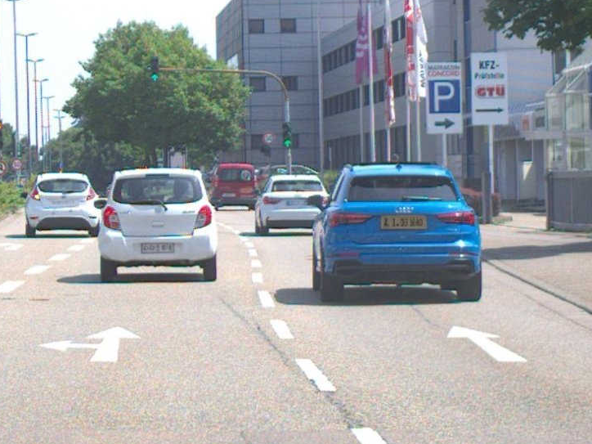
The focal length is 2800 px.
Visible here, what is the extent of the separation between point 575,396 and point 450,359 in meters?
3.53

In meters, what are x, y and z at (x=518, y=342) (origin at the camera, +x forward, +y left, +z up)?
(24.33, -1.92, -1.03)

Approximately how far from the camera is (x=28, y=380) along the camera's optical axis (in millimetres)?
19756

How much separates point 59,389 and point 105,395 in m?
0.48

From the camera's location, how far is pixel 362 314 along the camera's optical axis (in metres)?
29.0

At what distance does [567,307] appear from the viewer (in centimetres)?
3021

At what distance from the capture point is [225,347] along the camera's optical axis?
23793mm

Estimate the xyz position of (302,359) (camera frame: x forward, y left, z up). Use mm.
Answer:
(22323, -49, -1082)

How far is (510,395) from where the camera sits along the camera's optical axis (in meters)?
19.0

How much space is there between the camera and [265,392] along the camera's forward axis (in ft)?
62.9

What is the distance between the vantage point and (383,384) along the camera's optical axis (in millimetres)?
19817

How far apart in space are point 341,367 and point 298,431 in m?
5.02

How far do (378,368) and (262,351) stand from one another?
2174mm

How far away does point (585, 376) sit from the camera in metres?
20.6

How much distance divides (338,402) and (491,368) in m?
3.29

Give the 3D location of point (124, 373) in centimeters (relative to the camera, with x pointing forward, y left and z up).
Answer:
(2093, 128, -112)

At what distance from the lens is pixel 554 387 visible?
19.8 m
